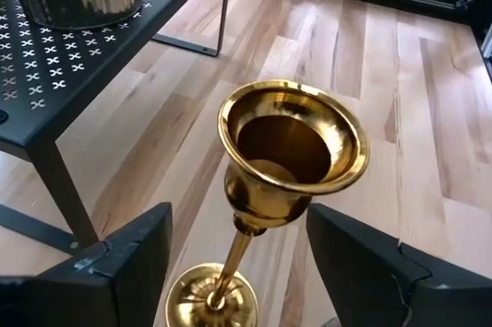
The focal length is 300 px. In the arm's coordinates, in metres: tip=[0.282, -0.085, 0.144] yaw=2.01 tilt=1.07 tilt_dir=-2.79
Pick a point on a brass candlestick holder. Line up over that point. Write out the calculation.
Brass candlestick holder: at (294, 141)
Where the gripper would land: (194, 322)
Offset right in the image: about 0.012 m
Offset up in the image: about 0.012 m
Image right, in the arm's axes = (cos(yaw), sin(yaw)) = (cos(2.01), sin(2.01)) = (-0.425, 0.905)
Image up, in the arm's axes = (-sin(yaw), cos(yaw)) = (-0.905, -0.425)
Move = offset right * image right + offset up * image up = 0.012 * (-0.425, 0.905) + 0.012 * (-0.905, -0.425) = (-0.016, 0.006) m
Goal = tip + move = (0.282, -0.085) + (-0.016, 0.006) = (0.266, -0.079) m
Distance to move = sqrt((-0.016)^2 + 0.006^2) = 0.017 m
Lined up before moving (within 0.02 m)? 0.017 < 0.02, so yes
